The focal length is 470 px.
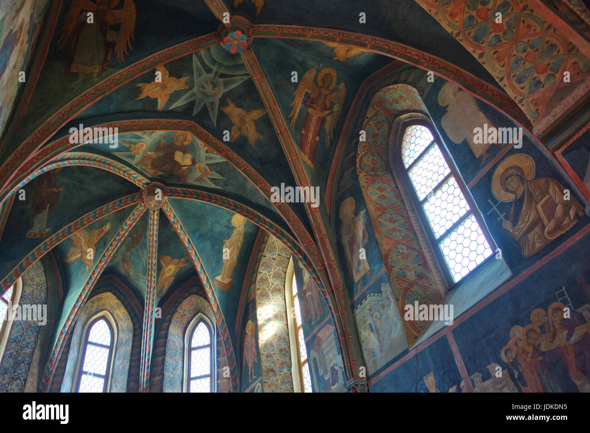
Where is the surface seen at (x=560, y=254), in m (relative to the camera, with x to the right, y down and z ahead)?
(3.36, 0.48, 5.91)

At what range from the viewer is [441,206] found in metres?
8.98

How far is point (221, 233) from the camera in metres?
14.7

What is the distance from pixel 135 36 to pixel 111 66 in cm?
77

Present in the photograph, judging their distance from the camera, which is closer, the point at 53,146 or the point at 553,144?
the point at 553,144

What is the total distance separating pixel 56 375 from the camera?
13.4 metres

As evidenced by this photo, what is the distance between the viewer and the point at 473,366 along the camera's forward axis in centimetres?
689

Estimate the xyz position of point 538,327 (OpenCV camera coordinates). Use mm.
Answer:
(3103, 1417, 5969)

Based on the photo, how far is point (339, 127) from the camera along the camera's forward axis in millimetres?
11219

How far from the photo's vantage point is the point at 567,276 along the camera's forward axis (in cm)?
571

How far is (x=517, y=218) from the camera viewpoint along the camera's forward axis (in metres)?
6.75

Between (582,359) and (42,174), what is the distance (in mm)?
11994

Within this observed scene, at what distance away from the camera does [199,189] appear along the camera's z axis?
13.0 metres

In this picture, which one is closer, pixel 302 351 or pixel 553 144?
pixel 553 144

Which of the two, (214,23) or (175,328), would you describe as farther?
(175,328)

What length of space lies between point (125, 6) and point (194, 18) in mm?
1335

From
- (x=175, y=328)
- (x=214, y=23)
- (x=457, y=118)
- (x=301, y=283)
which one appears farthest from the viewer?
(x=175, y=328)

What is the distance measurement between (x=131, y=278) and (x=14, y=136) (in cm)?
823

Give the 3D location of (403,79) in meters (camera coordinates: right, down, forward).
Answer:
(2.24, -2.84, 9.66)

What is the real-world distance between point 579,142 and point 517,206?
135 cm

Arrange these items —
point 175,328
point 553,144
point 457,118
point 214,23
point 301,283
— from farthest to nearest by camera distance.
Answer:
point 175,328, point 301,283, point 214,23, point 457,118, point 553,144

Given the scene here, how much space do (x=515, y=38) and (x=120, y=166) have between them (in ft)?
31.2

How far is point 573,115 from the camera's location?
5.75m
